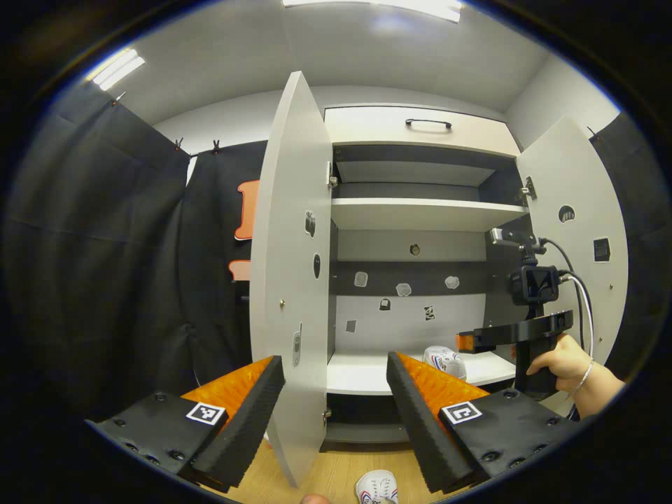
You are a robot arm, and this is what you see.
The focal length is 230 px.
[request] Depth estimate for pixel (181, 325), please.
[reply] 79.5 centimetres.
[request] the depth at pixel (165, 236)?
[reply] 80.7 centimetres.
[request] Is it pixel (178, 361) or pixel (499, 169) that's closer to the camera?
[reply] Pixel (499, 169).
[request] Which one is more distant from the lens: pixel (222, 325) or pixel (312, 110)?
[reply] Pixel (222, 325).
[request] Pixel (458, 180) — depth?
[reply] 61.3 centimetres.
